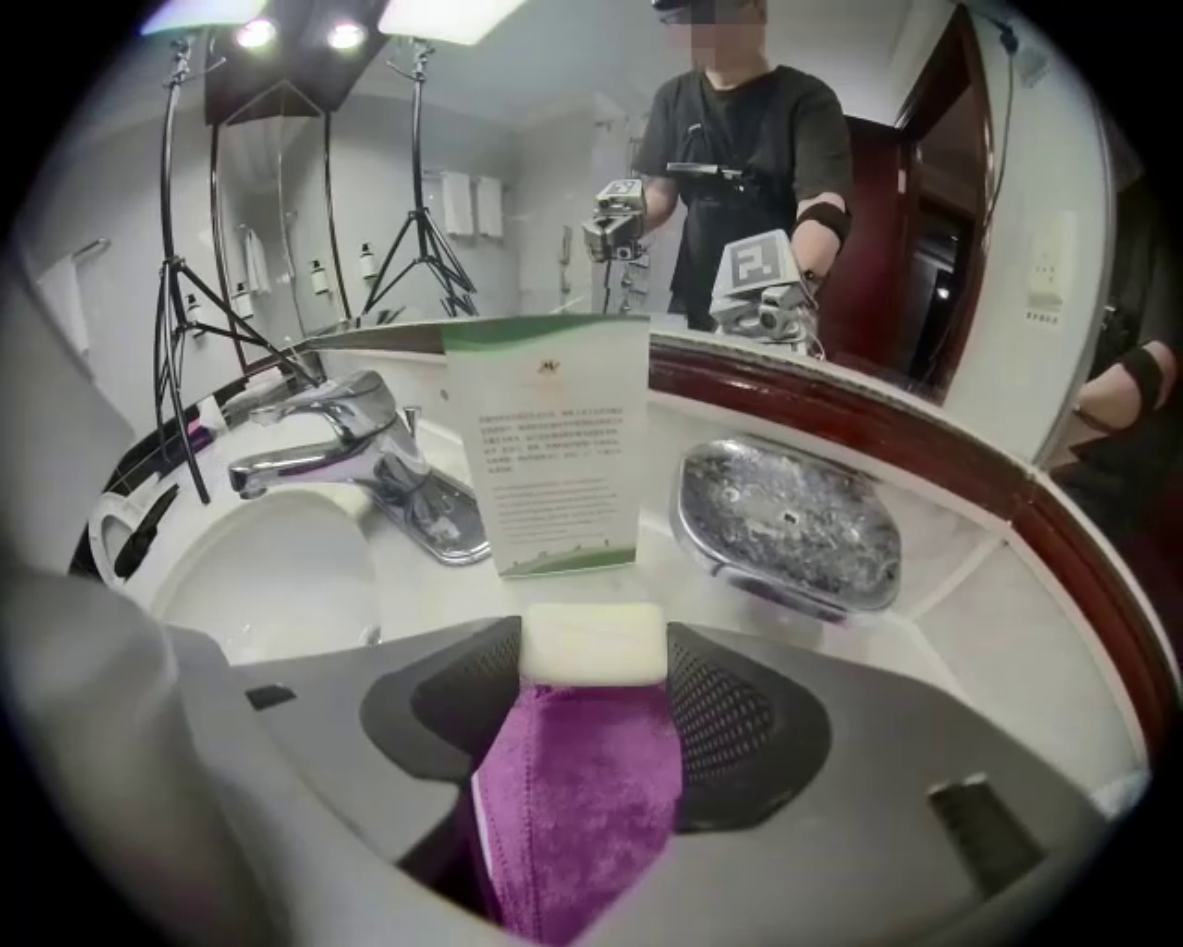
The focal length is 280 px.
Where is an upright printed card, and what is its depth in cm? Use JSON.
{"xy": [546, 444], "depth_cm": 13.5}
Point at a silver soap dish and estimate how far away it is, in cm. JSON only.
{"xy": [790, 522], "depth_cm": 10.1}
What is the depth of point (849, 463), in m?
0.113
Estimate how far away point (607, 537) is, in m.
0.170
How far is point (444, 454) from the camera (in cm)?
28.6
